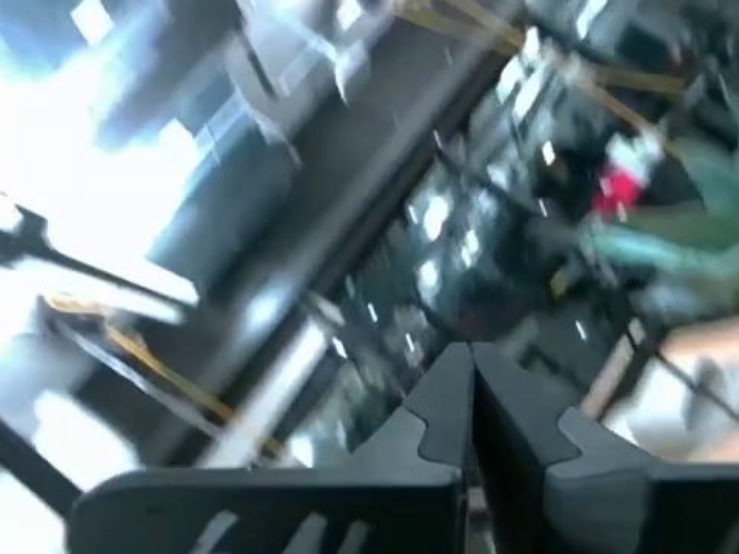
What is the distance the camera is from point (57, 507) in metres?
0.75

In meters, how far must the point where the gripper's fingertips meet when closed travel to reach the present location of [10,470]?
0.90

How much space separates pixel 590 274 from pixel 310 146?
2.35 metres

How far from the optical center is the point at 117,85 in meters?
3.38

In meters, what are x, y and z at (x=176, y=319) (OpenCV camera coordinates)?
(-1.448, 0.320, 3.947)

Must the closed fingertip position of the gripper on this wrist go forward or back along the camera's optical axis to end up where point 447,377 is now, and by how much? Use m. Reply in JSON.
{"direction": "back", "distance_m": 0.023}

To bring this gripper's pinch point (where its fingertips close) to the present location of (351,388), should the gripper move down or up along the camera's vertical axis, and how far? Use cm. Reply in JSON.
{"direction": "down", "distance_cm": 80.0}

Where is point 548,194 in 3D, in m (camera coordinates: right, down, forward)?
(1.403, -0.645, 3.767)

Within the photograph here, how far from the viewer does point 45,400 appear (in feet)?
12.68

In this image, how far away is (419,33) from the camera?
4.05 meters

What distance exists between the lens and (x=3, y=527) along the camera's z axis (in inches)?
130.37

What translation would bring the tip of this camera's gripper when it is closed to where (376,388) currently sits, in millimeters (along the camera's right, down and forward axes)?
(36, 798, 3563)

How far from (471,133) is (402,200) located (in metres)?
0.79

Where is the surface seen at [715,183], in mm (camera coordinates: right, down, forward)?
(230, -62, 307)

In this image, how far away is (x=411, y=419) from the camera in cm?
7.0

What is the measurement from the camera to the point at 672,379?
50.3cm

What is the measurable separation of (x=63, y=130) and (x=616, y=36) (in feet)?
13.22

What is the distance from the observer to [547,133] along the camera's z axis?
382.4cm

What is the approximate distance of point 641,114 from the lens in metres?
3.65

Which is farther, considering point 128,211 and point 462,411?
point 128,211

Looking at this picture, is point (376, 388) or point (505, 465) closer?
point (505, 465)

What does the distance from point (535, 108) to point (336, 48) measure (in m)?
1.65

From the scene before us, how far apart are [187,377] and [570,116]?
11.713 ft

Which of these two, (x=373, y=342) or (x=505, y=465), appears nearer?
(x=505, y=465)

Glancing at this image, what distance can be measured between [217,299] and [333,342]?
3.120 feet
